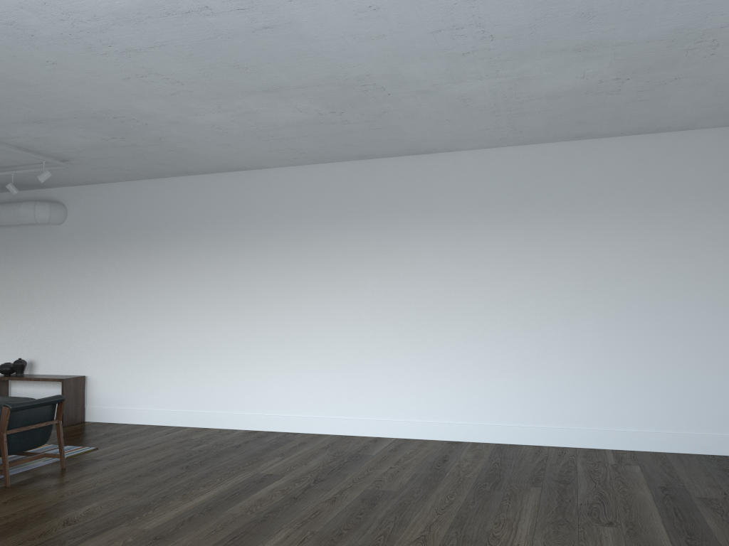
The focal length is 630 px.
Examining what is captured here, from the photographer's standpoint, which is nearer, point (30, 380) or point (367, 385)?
point (367, 385)

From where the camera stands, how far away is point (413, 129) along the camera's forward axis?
6.21 m

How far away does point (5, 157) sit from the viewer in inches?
279

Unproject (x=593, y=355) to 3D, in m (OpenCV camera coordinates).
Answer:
(2.37, 0.85, 6.54)

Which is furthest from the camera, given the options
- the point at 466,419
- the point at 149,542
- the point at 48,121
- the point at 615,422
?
the point at 466,419

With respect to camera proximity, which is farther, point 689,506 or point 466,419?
point 466,419

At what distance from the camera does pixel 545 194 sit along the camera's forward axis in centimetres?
677

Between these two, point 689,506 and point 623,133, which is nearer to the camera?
point 689,506

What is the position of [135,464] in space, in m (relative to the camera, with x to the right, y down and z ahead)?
(-2.20, 1.85, 6.08)

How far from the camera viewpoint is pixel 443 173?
7130 millimetres

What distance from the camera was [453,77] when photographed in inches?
190

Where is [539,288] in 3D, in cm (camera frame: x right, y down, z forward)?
(187, 16, 674)

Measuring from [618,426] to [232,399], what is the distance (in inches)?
175

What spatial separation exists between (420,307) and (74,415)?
15.8ft

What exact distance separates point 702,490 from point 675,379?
4.97ft

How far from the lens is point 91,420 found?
8.46 m

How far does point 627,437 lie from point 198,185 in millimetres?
5820

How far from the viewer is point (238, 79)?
4.80 meters

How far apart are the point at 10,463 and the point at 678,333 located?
6444mm

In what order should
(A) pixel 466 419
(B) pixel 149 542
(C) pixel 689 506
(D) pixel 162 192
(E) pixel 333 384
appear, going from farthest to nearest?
(D) pixel 162 192 → (E) pixel 333 384 → (A) pixel 466 419 → (C) pixel 689 506 → (B) pixel 149 542

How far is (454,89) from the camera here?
507cm

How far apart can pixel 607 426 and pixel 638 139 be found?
2.97 metres

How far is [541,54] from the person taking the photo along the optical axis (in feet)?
14.4
